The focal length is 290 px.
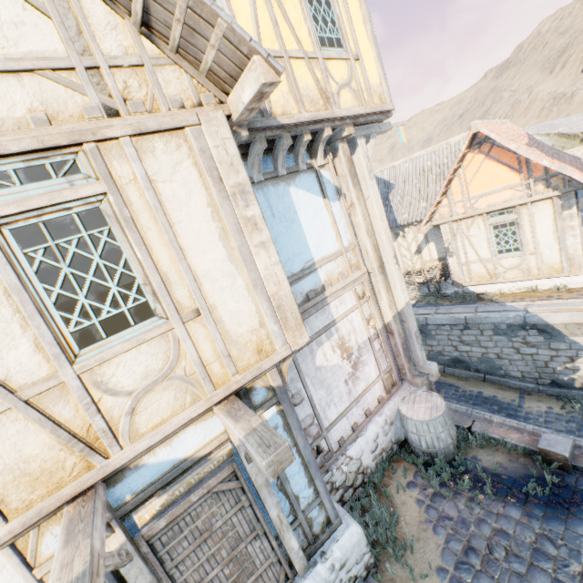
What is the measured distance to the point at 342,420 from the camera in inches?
234

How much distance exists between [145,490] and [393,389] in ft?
18.1

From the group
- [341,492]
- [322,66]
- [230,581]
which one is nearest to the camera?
[230,581]

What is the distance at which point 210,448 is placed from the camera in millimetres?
3473

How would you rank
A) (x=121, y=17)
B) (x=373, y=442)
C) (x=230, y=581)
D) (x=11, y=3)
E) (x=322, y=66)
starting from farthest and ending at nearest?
(x=373, y=442) → (x=322, y=66) → (x=230, y=581) → (x=121, y=17) → (x=11, y=3)

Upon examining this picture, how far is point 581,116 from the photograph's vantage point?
26719 millimetres

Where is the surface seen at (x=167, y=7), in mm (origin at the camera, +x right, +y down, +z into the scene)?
(-1188, -2711, 2785)

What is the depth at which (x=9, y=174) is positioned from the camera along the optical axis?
7.88 feet

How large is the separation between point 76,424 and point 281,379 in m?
2.23

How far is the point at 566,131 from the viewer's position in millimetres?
26562

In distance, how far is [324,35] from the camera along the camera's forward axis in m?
5.11

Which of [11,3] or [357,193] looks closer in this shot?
[11,3]

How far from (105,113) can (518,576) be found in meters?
7.68

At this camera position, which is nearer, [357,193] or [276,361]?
[276,361]

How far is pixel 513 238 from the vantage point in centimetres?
1080

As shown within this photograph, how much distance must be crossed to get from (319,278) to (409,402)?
340cm

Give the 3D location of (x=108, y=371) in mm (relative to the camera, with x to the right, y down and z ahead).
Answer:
(-1744, 761, 2783)

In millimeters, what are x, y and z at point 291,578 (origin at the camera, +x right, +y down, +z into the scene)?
(-6, 3986, 4043)

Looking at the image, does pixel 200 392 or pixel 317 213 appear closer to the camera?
pixel 200 392

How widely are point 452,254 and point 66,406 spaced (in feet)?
42.1

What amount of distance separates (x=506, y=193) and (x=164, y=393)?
12.3m

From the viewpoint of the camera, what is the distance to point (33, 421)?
2.48m

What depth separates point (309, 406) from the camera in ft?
17.9
